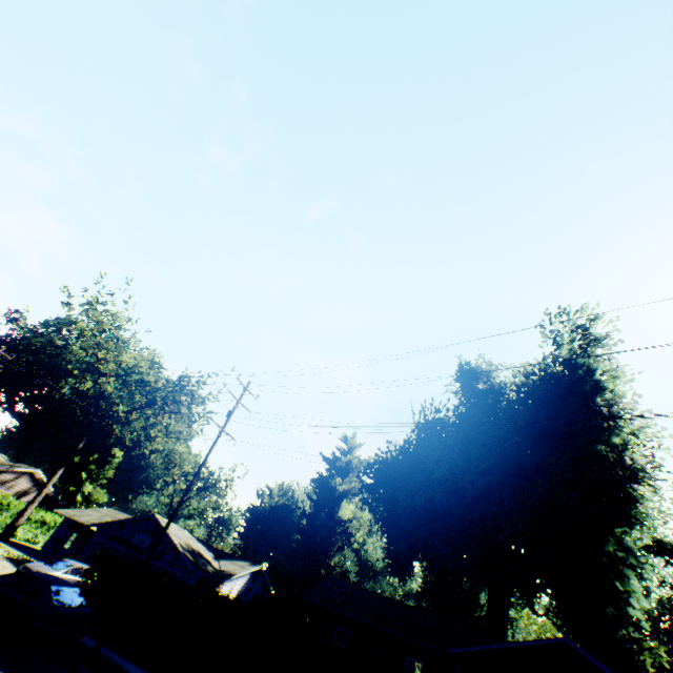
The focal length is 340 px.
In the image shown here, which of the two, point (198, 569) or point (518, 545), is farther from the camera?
point (518, 545)

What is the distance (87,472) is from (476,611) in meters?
70.4

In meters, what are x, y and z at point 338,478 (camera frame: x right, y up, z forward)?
(0.20, -18.02, 42.56)

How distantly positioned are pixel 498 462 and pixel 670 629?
35.3m

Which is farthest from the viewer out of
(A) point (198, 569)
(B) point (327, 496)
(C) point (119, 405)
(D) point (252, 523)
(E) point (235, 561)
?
(D) point (252, 523)

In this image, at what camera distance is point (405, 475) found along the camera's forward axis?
33.6m

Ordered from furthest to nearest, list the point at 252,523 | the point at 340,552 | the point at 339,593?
the point at 252,523
the point at 340,552
the point at 339,593

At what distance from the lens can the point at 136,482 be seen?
68812 mm

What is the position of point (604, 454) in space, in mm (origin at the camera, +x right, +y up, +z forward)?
(19063, -8427, 23969)

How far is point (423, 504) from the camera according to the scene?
30.0 metres

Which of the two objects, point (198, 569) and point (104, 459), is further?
point (104, 459)

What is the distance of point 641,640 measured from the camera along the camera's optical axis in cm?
2748

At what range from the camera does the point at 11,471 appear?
40719mm

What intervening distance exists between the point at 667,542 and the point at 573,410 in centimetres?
2305

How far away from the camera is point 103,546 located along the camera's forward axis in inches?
1064

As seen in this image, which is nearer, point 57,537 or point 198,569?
point 198,569

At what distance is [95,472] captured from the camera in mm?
60094

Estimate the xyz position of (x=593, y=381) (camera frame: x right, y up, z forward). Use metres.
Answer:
(17.78, -3.09, 23.27)

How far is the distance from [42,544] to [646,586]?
5734cm

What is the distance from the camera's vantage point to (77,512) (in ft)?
116

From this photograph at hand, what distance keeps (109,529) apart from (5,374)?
173 feet

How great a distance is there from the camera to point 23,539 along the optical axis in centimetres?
3838

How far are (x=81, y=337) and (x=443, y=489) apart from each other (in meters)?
46.9
